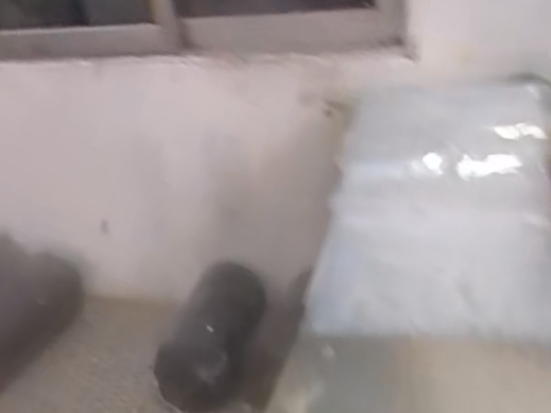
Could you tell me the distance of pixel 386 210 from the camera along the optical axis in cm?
108.1

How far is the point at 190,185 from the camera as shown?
1.856 metres

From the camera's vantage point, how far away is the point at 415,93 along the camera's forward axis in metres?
1.456

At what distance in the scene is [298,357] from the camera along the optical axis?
85.9 cm

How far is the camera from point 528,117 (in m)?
1.240

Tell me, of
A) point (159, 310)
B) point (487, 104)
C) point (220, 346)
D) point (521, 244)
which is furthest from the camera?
point (159, 310)

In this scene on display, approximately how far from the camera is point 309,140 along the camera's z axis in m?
1.607

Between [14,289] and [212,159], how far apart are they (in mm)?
769

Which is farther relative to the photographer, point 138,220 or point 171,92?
point 138,220

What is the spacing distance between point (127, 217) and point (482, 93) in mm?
1095

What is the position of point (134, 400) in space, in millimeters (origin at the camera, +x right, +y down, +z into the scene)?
(-359, 495, 1698)

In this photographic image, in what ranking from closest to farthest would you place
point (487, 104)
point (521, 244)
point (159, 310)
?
point (521, 244)
point (487, 104)
point (159, 310)

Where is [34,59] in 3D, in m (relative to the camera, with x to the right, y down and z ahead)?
(-0.658, -0.401, 1.817)

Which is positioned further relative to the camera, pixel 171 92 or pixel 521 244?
pixel 171 92

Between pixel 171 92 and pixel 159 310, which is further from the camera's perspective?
pixel 159 310

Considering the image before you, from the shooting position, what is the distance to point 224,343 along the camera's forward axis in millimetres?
1648

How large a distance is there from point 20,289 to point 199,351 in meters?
0.691

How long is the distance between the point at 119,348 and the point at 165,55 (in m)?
0.815

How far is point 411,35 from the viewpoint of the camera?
1.714m

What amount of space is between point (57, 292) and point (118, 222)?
0.295m

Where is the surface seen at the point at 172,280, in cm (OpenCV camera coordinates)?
(-30.9, 22.3, 199.2)

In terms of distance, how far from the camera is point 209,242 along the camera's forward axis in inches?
75.21

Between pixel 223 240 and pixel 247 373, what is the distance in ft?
1.425
